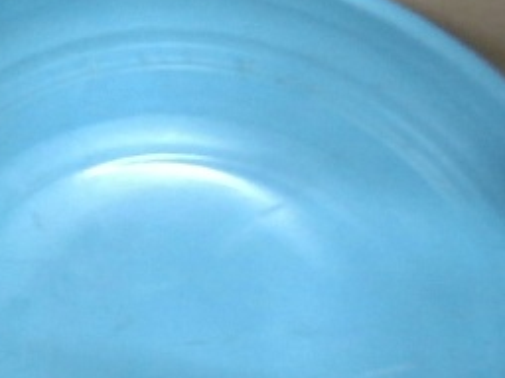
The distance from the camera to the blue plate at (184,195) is 16.3 cm.
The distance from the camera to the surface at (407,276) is 15.8 cm.
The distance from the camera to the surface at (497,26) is 15.4 cm.
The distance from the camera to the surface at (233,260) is 16.3 cm.
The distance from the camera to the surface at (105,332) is 17.1 cm.
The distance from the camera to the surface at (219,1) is 14.3 cm.
